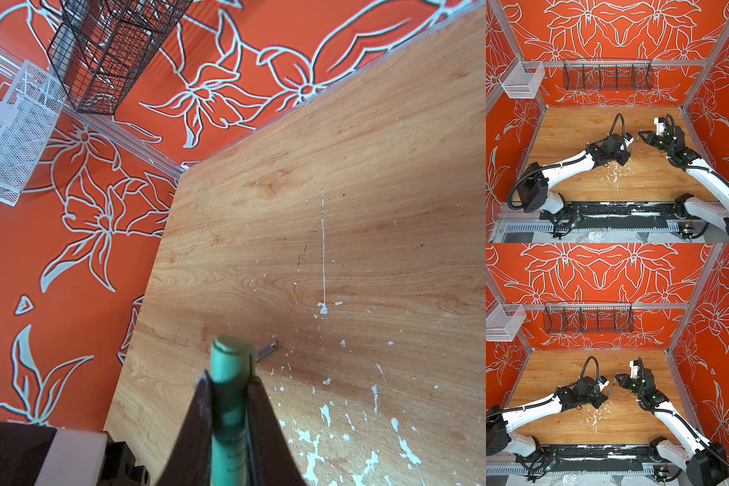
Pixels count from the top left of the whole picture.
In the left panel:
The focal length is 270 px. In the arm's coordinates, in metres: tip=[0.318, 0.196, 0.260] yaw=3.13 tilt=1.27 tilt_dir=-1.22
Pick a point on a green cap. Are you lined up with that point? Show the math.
Green cap: at (229, 404)
Going straight down, the gripper lands at: (449, 423)
Gap right in the image ≈ 0.008 m, after correcting for the viewing angle (in raw pixels, the point is left of the landing spot)
Gap up in the image ≈ -0.005 m, after correcting for the viewing angle (in raw pixels, the point is above the landing spot)
Image right, in the arm's axes = (cos(yaw), sin(yaw)) = (cos(3.13), sin(3.13)) = (-1.000, 0.012)
Image up, in the arm's axes = (-sin(yaw), cos(yaw)) = (-0.012, -1.000)
Move = gap right × image right + gap up × image up = 0.008 × (-1.000, 0.012) + (-0.005) × (-0.012, -1.000) = (-0.008, 0.005) m
New position = tip + move = (0.318, 0.196) + (-0.008, 0.005) = (0.310, 0.201) m
Distance to move = √((-0.008)² + 0.005²) = 0.009 m
Lined up (within 0.02 m)? 0.009 < 0.02, so yes
